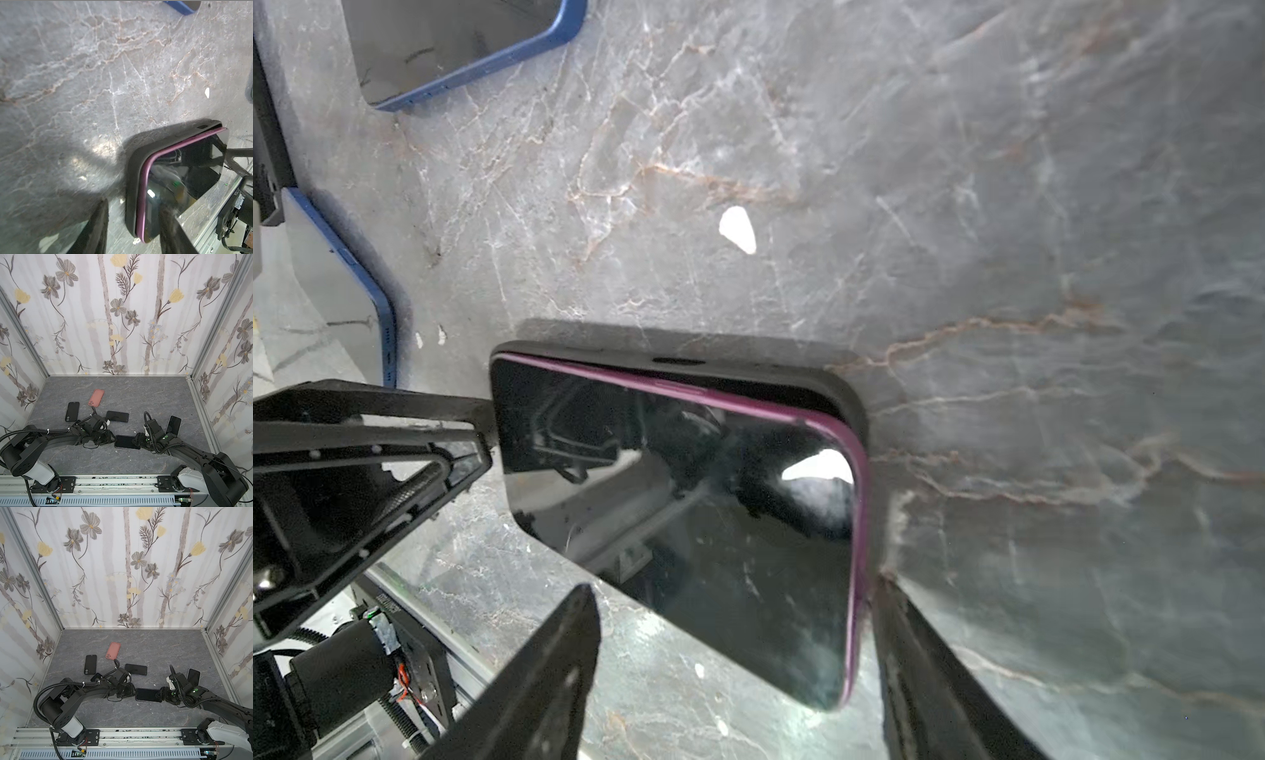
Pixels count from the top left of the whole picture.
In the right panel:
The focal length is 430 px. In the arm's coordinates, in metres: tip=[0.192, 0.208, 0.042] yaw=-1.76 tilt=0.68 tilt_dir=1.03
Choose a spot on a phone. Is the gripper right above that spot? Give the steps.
Phone: pixel (686, 513)
Going straight down, the gripper lands at: (770, 561)
Gap right in the picture ~ -0.028 m
Gap up in the picture ~ 0.003 m
Picture right, in the arm's axes = (cos(yaw), sin(yaw)) = (cos(-1.76), sin(-1.76)) = (-0.188, -0.982)
Picture up, in the arm's axes = (-sin(yaw), cos(yaw)) = (0.982, -0.188)
Move = gap right * picture right + gap up * picture up = -0.028 * (-0.188, -0.982) + 0.003 * (0.982, -0.188) = (0.008, 0.027) m
New position = tip + move = (0.192, 0.208) + (0.008, 0.027) = (0.200, 0.235) m
Distance to move = sqrt(0.008**2 + 0.027**2) = 0.028 m
Lined up (within 0.02 m)? 0.028 >= 0.02, so no
